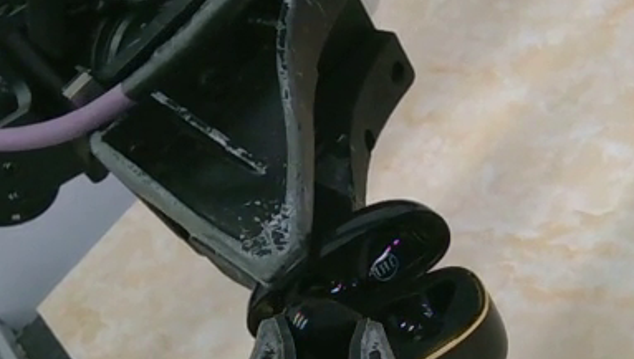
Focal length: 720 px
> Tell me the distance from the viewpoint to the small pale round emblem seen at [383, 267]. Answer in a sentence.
The depth is 167 mm.
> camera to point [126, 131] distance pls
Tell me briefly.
Looks like 209 mm.
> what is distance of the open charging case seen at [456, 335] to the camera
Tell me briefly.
Around 155 mm.
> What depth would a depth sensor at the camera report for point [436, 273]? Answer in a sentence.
The camera is 166 mm from point [436, 273].
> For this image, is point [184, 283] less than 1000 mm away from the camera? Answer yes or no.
yes
